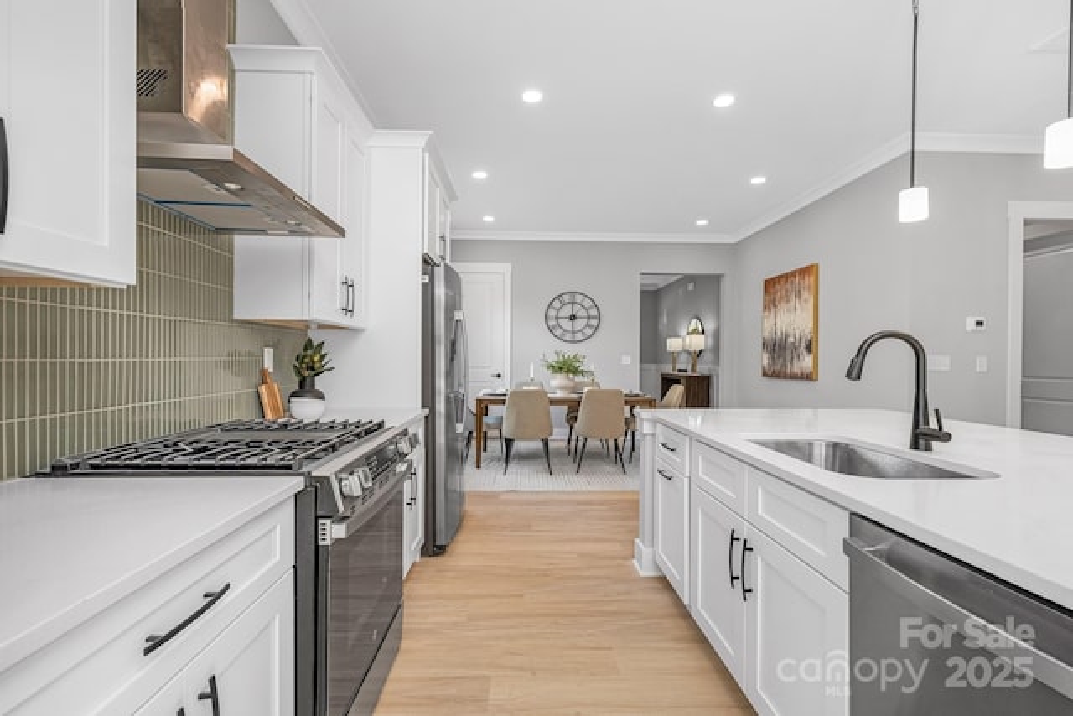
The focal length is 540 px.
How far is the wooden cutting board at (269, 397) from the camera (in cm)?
230.3
